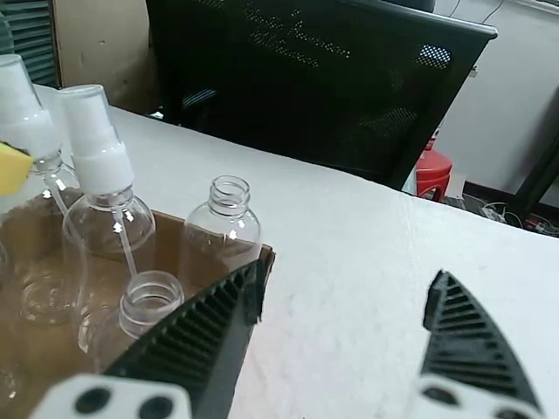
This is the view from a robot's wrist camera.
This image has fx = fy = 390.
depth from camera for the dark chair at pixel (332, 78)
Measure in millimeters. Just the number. 531
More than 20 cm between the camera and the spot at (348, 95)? Yes.
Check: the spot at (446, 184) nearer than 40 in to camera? No.
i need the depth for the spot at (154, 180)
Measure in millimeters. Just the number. 376
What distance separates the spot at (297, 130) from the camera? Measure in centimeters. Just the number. 60.8
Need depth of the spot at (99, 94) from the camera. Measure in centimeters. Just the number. 15.3
